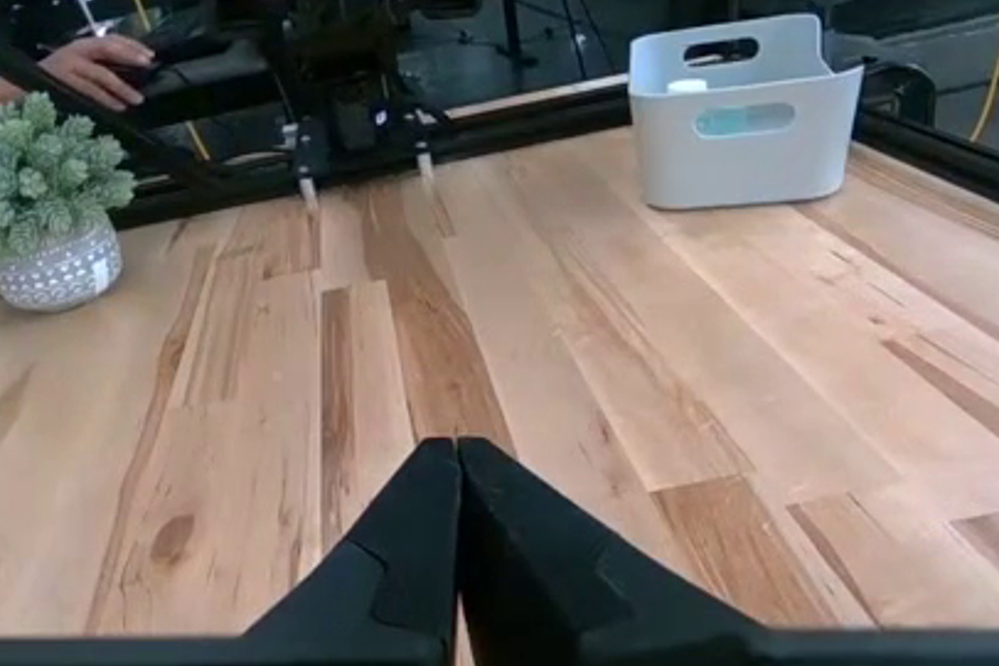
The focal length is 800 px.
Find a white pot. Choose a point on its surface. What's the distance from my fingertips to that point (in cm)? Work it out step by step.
Where the fingertips would meet: pixel (466, 469), depth ≈ 10.9 cm
White pot: pixel (52, 281), depth ≈ 56.4 cm
Forward = object depth − fingertip depth = 56.4 − 10.9 = 45.5 cm
Right of the fingertips ≈ -24.9 cm
Down from the fingertips ≈ -5.5 cm
Total distance = √(forward² + right² + down²) = √(45.5² + (-24.9)² + (-5.5)²) = 52.2 cm
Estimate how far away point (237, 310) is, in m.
0.534
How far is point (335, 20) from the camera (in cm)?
53.6
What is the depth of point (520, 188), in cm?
63.9
